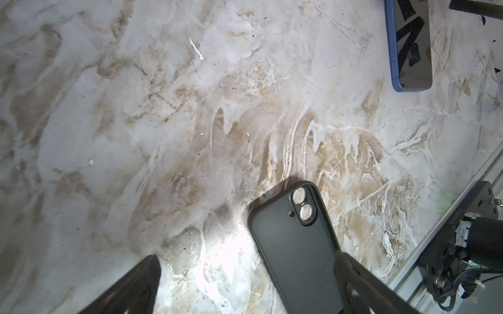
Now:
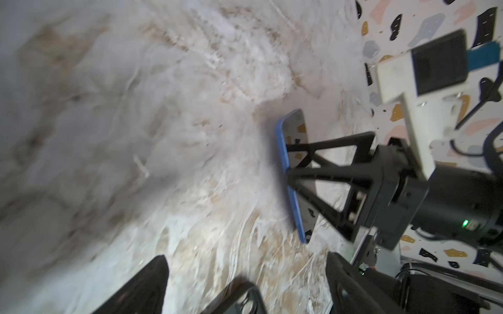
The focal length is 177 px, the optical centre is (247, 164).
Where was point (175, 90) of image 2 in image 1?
out of view
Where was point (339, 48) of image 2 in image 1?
out of view
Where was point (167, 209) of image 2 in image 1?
[220, 92]
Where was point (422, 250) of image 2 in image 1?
out of view
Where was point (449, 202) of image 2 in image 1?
moved
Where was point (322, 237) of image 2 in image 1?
[401, 164]
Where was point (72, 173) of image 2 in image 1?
[147, 48]
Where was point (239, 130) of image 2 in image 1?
[286, 24]
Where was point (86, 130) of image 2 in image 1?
[153, 13]
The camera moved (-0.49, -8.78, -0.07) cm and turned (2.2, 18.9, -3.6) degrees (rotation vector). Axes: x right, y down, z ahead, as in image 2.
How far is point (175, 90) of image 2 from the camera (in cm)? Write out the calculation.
In image 1: out of view, so can't triangulate
Depth: about 14.3 cm
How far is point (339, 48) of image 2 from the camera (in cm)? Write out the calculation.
In image 1: out of view, so can't triangulate
Depth: about 32.0 cm
